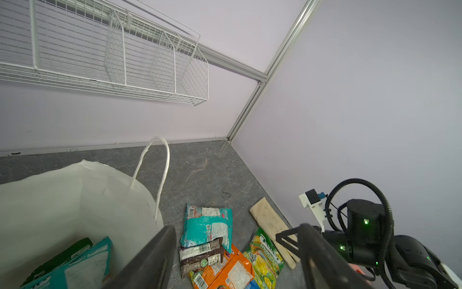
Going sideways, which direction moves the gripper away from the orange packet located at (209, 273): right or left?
right
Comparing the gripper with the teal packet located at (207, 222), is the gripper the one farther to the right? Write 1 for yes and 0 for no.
1
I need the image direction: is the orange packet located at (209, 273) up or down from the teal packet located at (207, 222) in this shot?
down
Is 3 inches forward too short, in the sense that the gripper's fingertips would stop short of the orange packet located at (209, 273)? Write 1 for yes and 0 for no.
1
